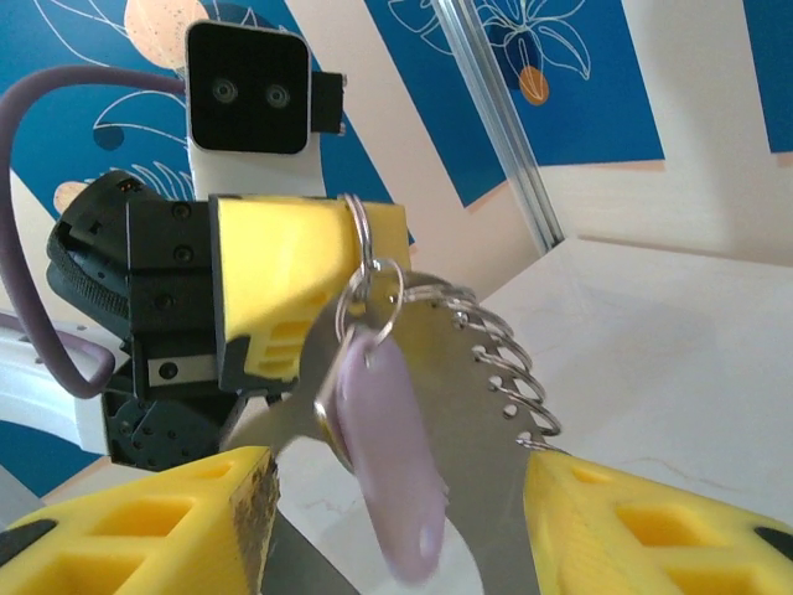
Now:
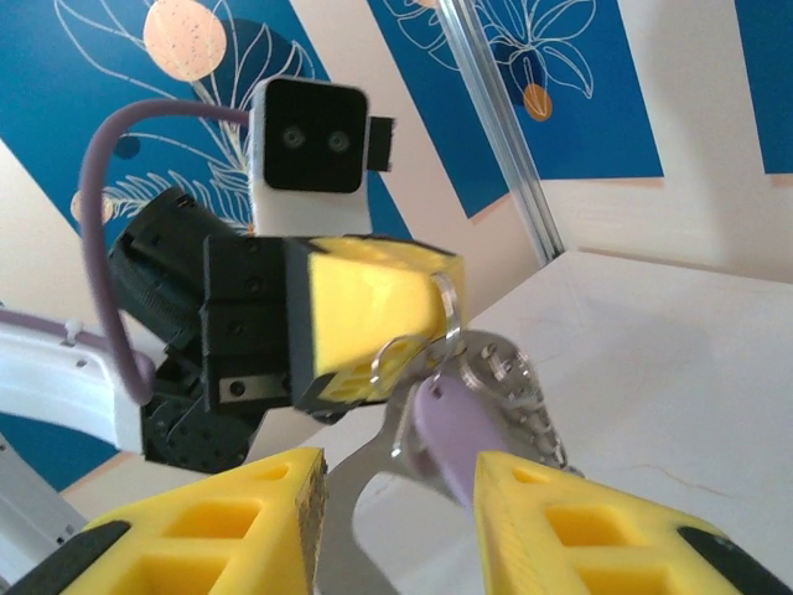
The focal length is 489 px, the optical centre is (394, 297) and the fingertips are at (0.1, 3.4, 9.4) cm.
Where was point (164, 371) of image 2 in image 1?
[124, 368]
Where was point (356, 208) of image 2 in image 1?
[309, 176]
